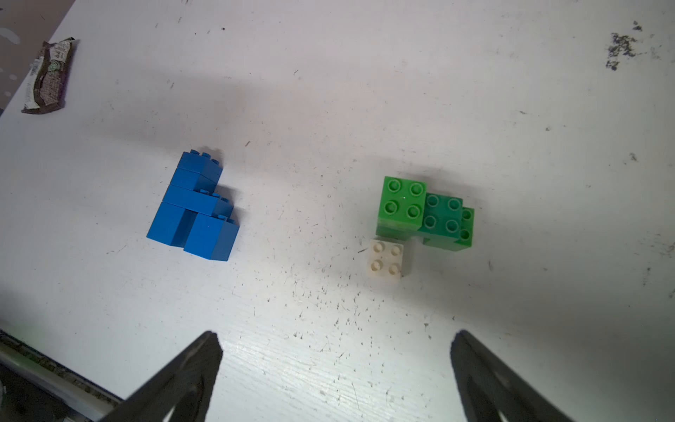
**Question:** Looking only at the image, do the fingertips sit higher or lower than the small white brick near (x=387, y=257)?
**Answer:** lower

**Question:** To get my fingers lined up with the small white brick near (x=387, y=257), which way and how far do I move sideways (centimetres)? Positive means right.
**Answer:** 4.7

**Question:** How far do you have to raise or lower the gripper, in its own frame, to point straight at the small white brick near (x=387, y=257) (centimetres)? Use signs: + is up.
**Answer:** -5.0

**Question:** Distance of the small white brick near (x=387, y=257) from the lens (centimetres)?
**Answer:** 22.2

